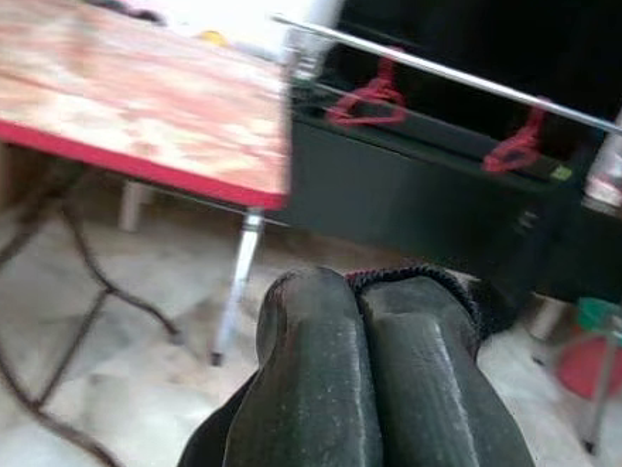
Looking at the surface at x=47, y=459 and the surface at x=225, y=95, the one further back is the surface at x=47, y=459.
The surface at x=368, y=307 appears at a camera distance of 8.5 centimeters.
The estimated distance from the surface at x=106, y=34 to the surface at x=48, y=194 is 31.1 centimeters.
